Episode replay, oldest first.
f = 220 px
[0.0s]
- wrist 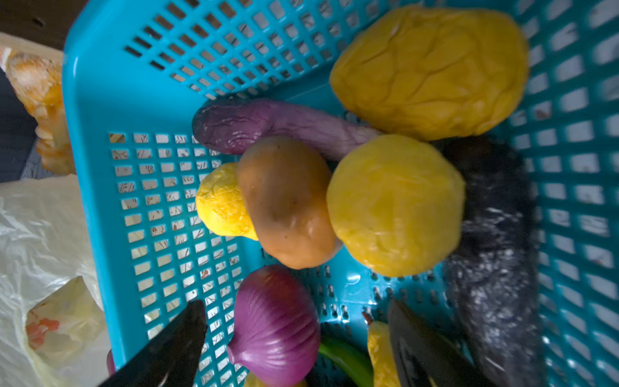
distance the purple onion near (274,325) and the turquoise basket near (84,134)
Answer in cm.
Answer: 16.1 centimeters
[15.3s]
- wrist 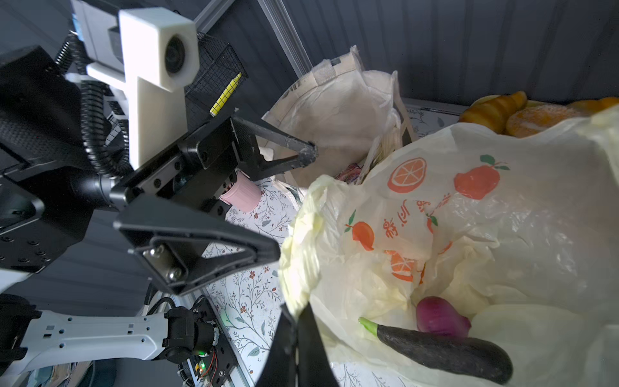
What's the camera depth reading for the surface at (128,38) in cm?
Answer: 10.3 centimeters
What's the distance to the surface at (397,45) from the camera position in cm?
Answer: 51.2 centimeters
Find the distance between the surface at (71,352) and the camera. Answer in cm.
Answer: 32.9 centimeters
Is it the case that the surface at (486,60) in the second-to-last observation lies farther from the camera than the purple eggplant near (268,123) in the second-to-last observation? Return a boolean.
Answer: False
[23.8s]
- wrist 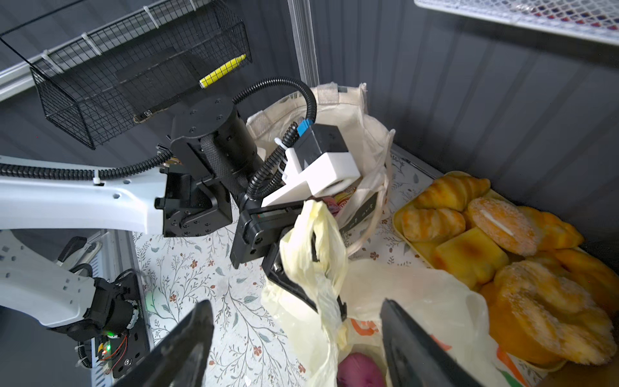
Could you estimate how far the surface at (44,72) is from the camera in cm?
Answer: 40.7 centimeters
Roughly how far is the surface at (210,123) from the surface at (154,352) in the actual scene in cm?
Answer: 17.4 centimeters
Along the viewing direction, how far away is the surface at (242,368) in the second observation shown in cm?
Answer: 47.6 centimeters
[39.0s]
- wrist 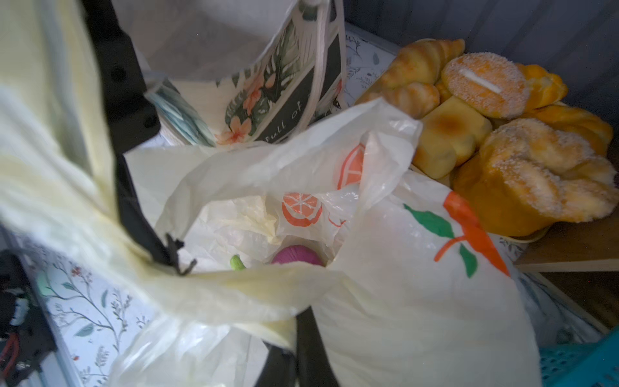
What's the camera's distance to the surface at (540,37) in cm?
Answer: 30.3 centimeters
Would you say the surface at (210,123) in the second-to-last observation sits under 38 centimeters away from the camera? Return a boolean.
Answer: True
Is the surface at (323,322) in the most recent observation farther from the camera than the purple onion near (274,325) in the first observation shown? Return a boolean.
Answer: False
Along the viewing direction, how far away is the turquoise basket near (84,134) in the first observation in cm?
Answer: 13.0 centimeters
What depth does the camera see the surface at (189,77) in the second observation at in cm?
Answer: 12.9 centimeters
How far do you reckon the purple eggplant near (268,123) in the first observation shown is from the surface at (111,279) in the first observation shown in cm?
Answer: 13.2 centimeters
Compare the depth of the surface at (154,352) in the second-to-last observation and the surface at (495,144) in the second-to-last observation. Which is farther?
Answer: The surface at (495,144) in the second-to-last observation
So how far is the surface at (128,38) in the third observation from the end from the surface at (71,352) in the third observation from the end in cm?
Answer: 46.1 centimeters
